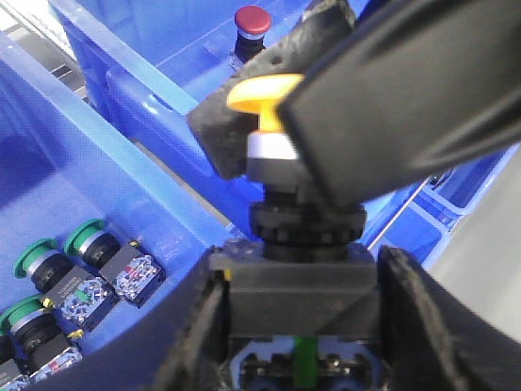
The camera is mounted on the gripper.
Operator: How wide does the red button measure (centimeters)? Digits only.
Robot: 3.7
